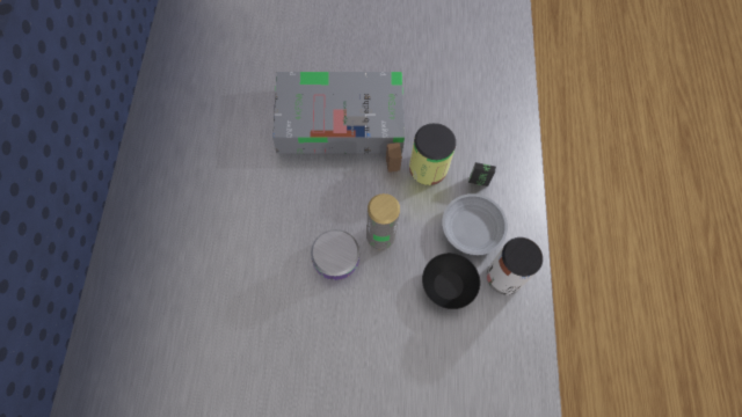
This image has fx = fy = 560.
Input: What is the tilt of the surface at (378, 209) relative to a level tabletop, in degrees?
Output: 0
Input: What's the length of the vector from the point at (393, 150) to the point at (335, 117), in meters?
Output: 0.126
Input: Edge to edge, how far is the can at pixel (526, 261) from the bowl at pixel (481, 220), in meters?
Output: 0.012
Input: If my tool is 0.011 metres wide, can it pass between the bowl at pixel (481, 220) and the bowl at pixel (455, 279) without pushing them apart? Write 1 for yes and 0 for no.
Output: 0
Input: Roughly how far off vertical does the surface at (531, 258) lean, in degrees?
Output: 90
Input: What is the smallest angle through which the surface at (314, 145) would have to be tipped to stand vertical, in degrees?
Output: 0
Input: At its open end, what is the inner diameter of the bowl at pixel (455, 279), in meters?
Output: 0.098
